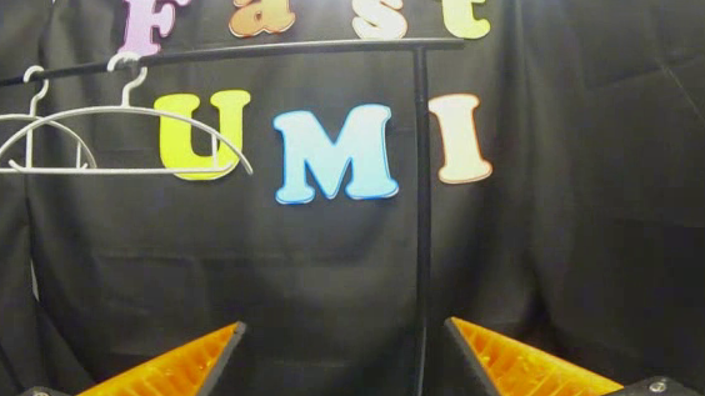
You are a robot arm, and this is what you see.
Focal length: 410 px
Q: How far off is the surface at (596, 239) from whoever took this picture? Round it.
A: Roughly 83cm.
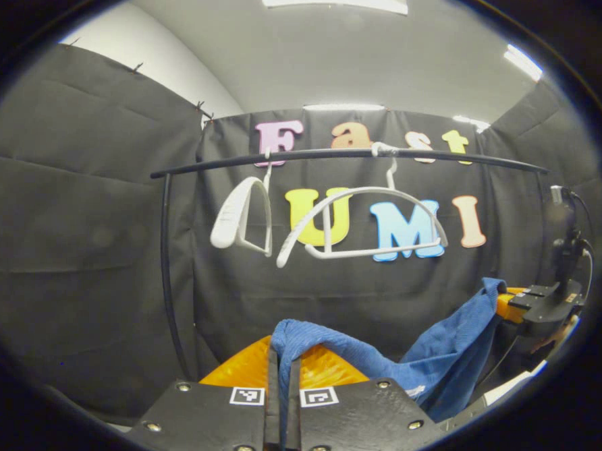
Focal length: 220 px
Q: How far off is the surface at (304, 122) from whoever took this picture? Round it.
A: Roughly 103cm.
